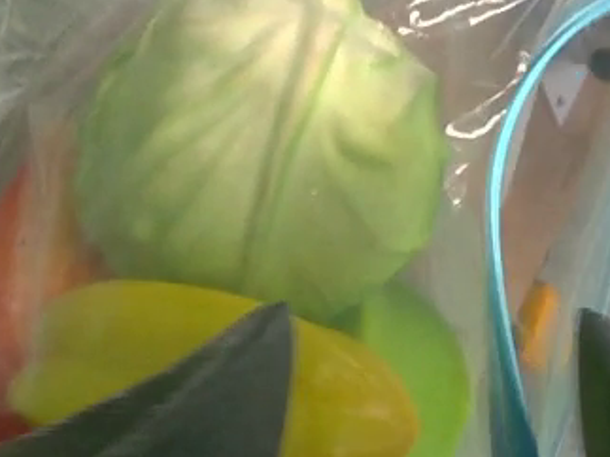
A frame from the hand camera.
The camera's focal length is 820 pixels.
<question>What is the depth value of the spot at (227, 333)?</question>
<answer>12.7 centimetres.</answer>
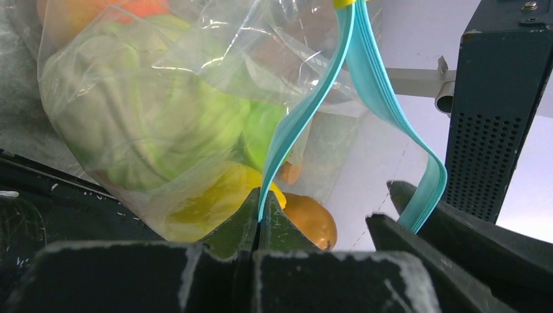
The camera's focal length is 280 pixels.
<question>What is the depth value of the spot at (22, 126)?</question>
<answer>19.0 centimetres.</answer>
